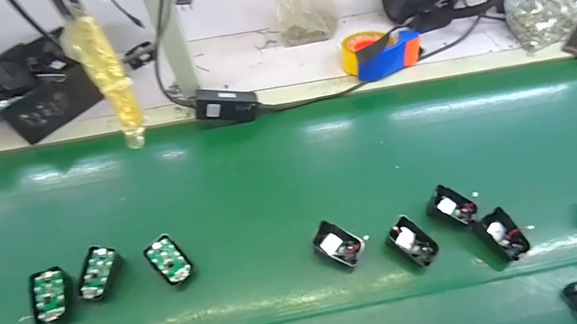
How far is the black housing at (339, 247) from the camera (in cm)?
47.9
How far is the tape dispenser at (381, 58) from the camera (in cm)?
70.1
